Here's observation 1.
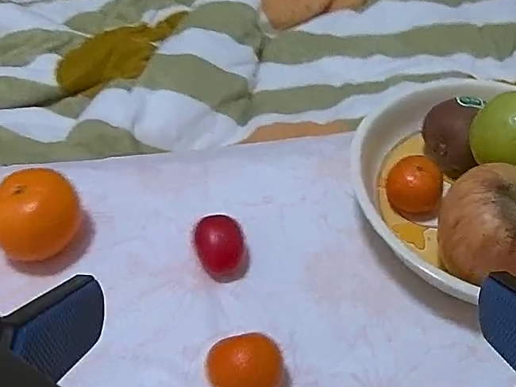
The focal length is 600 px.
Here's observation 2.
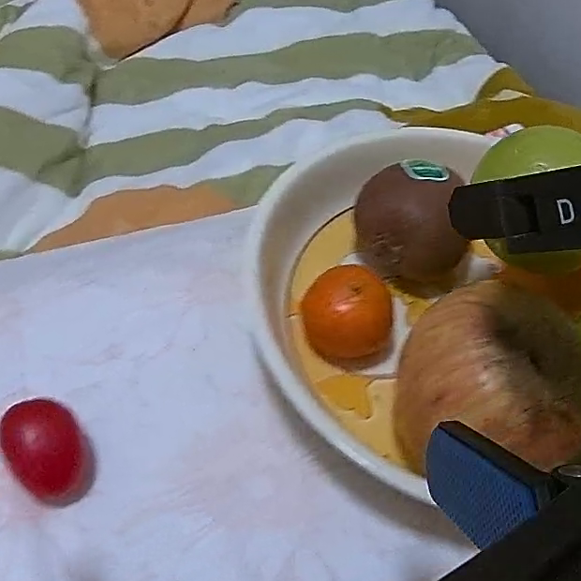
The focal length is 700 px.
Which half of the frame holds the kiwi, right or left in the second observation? right
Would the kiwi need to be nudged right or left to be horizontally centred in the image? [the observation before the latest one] left
